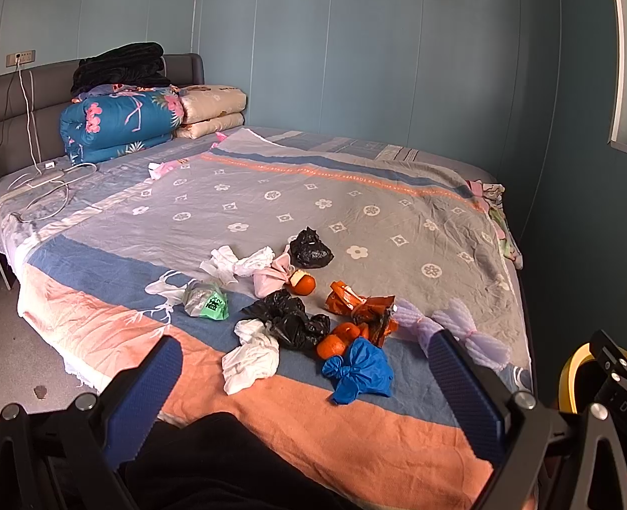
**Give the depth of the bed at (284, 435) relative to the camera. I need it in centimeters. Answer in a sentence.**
Its depth is about 27.5 cm.

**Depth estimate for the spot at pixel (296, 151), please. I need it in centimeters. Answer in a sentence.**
I'd estimate 118.8 cm.

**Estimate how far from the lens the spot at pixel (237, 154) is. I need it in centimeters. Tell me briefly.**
Estimated at 115.0 cm.

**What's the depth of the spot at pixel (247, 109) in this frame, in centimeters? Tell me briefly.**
Approximately 214.6 cm.

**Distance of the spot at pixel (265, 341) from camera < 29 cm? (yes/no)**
no

